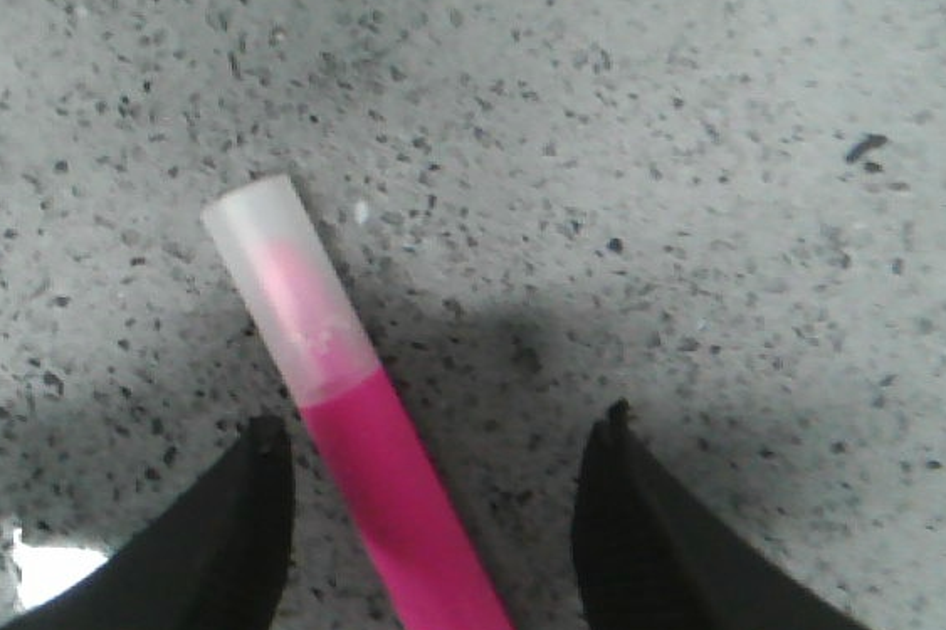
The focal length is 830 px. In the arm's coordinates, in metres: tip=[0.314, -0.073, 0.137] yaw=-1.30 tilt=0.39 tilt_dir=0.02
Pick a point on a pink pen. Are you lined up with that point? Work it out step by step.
Pink pen: pixel (447, 603)
Where the gripper would land: (426, 449)
Gap right in the picture ≈ 0.004 m
Gap up in the picture ≈ -0.024 m
Picture right, in the arm's axes = (cos(yaw), sin(yaw)) = (cos(-1.30), sin(-1.30)) = (0.267, -0.964)
Picture up, in the arm's axes = (-sin(yaw), cos(yaw)) = (0.964, 0.267)
Move = gap right · picture right + gap up · picture up = 0.004 · (0.267, -0.964) + (-0.024) · (0.964, 0.267) = (-0.022, -0.010) m
Target = tip + move = (0.314, -0.073) + (-0.022, -0.010) = (0.292, -0.083) m
Length of the move = √((-0.022)² + (-0.010)²) = 0.024 m
Lined up (within 0.02 m)? 0.024 ≥ 0.02, so no
